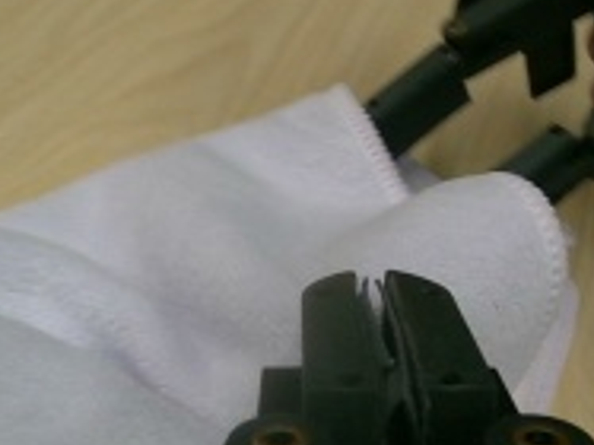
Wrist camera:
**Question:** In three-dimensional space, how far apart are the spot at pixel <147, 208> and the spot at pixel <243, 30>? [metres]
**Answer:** 0.131 m

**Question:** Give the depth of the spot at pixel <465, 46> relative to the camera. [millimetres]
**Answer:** 217 mm

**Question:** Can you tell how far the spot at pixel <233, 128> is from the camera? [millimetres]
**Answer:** 240 mm

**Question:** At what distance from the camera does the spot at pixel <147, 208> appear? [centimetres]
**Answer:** 20.6 cm

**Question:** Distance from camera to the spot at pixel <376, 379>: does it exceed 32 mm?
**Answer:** yes

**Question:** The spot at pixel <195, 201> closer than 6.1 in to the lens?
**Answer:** no

